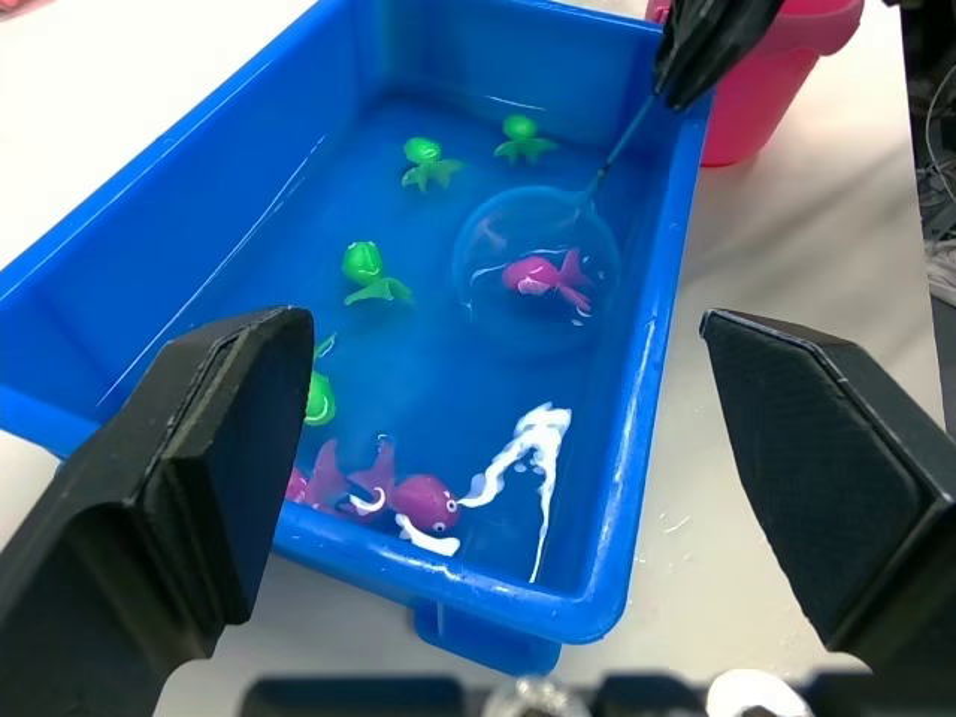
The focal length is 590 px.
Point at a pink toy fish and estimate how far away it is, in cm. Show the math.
Pixel: (532, 275)
Edge pixels: (517, 261), (590, 283)
Apparent span = sqrt((590 - 517)**2 + (283 - 261)**2) = 76 px
Real span ~ 3.6 cm
Depth = focal length * real span / apparent span = 590 * 3.6 / 76 = 27.9 cm
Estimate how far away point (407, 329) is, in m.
0.261
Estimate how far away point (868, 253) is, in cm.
34.5
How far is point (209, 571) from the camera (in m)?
0.064
